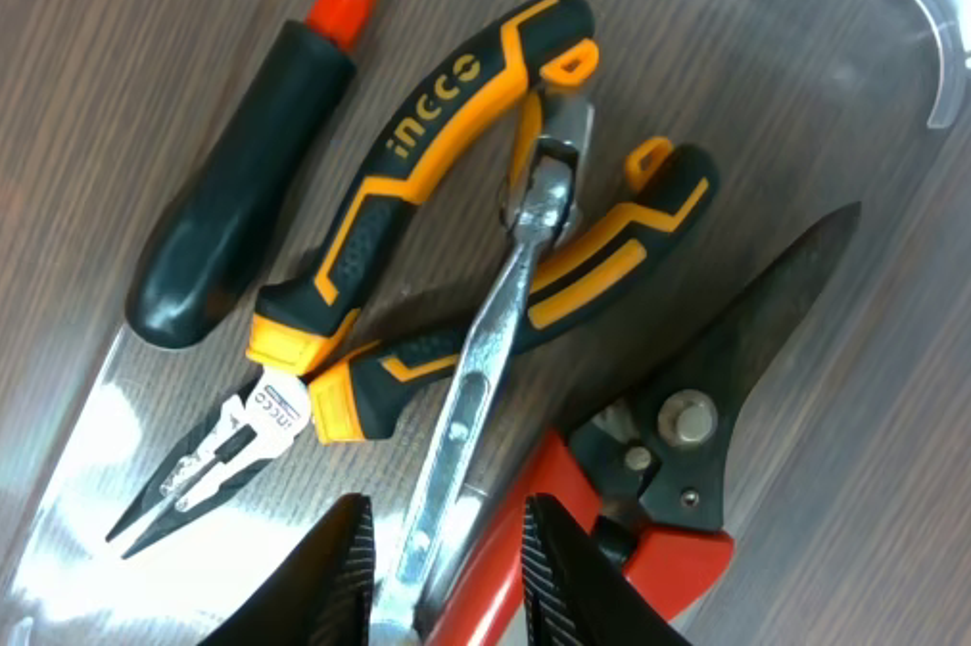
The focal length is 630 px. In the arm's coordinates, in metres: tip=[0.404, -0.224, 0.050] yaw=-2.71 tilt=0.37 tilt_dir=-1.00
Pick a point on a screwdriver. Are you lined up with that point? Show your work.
Screwdriver: at (204, 255)
Spot straight below the gripper: (459, 443)
Gap right in the picture: about -0.052 m
Gap up in the picture: about 0.039 m
Picture right, in the arm's axes = (cos(yaw), sin(yaw)) = (cos(-2.71), sin(-2.71)) = (-0.908, -0.418)
Picture up, in the arm's axes = (-sin(yaw), cos(yaw)) = (0.418, -0.908)
Move = gap right * picture right + gap up * picture up = -0.052 * (-0.908, -0.418) + 0.039 * (0.418, -0.908) = (0.064, -0.014) m
New position = tip + move = (0.404, -0.224) + (0.064, -0.014) = (0.468, -0.238) m
Length of the move = sqrt(0.064^2 + (-0.014)^2) = 0.066 m
Lined up (within 0.02 m)? 0.066 >= 0.02, so no
